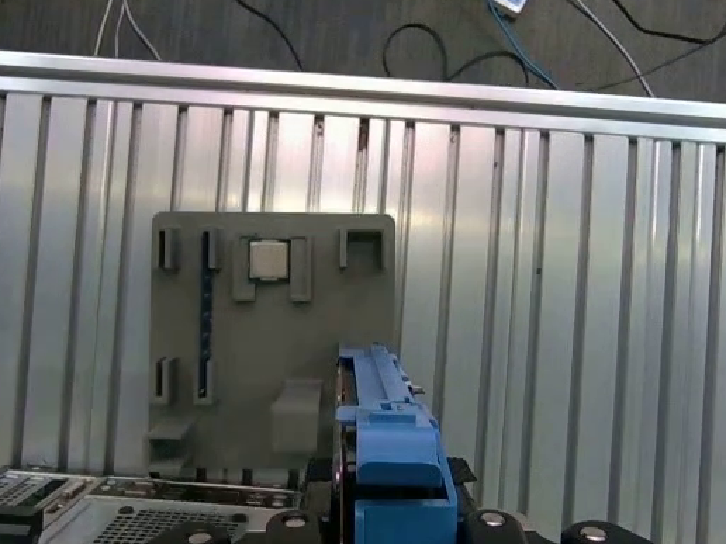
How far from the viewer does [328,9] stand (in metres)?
1.34

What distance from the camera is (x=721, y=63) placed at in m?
1.40

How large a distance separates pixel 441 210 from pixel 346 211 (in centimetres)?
8.2

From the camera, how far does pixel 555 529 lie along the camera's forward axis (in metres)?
0.49

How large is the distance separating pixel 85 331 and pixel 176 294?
3.49 inches

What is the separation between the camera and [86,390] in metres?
0.47

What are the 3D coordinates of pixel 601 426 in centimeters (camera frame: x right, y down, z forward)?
(20.8, 13.5, 49.2)

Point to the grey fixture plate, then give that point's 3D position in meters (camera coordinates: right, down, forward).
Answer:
(273, 333), at (-0.076, 0.052, 0.472)

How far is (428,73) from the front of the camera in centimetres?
135.4

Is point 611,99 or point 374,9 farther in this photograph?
point 374,9

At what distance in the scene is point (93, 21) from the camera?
132.4 centimetres

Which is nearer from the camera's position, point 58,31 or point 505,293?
point 505,293

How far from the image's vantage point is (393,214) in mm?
489

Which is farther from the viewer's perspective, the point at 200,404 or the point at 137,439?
the point at 137,439

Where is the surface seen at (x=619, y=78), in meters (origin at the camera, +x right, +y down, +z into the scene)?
(0.631, -0.479, 1.381)

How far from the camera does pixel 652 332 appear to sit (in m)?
0.50

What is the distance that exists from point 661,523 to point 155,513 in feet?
1.39

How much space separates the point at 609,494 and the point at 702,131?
331 mm
